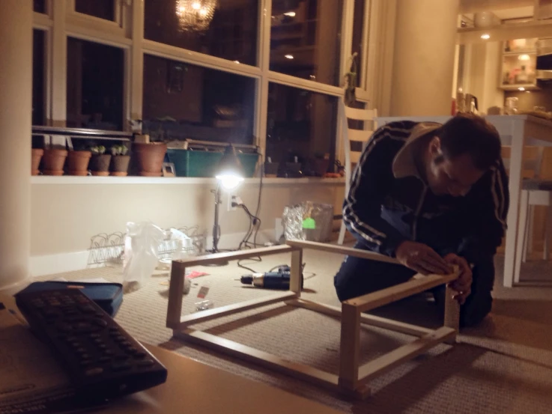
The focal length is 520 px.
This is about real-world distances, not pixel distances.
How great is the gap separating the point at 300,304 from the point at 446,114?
114 inches

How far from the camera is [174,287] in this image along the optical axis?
1.34 metres

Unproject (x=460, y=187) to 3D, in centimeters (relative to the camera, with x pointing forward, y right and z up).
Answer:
(136, 48, 5)

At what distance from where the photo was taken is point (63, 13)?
2.18 metres

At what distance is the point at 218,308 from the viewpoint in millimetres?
1552

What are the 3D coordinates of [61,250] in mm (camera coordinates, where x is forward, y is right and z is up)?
(2174, -898, -182)

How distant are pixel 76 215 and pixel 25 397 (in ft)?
6.50

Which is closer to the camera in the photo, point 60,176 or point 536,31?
point 60,176

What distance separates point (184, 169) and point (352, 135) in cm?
104

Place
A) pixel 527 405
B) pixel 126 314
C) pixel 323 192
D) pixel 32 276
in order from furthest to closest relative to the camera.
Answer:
pixel 323 192 → pixel 32 276 → pixel 126 314 → pixel 527 405

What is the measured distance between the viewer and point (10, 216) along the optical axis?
5.79 ft

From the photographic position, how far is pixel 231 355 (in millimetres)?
1235

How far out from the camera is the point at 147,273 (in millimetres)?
2010

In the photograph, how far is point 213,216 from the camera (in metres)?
2.82

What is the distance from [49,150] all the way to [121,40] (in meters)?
0.67

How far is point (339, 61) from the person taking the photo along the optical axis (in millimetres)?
3988

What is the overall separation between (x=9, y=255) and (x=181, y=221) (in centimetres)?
98

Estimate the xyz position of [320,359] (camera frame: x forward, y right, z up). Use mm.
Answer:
(1271, 108, -375)

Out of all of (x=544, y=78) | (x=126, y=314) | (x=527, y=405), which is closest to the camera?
(x=527, y=405)

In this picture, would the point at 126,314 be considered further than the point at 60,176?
No

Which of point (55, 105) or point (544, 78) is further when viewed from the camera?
point (544, 78)

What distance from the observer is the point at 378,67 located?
4273 mm

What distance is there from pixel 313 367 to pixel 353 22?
11.5 feet
